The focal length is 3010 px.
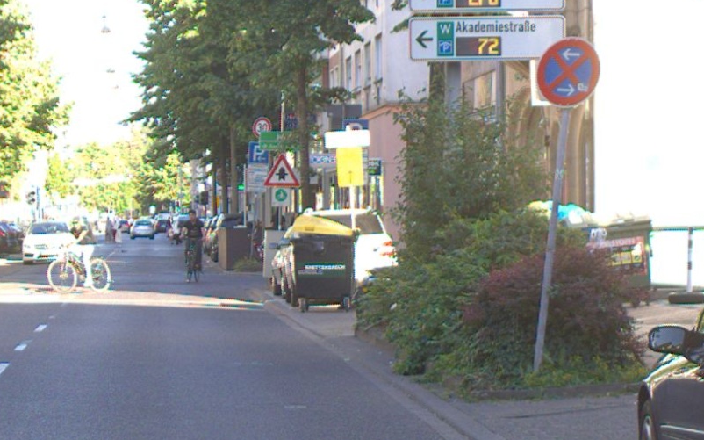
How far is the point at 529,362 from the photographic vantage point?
25107mm

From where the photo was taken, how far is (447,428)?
21.8m

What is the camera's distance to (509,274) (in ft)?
85.1

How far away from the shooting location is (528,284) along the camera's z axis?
25.6 meters

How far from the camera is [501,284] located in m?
28.4
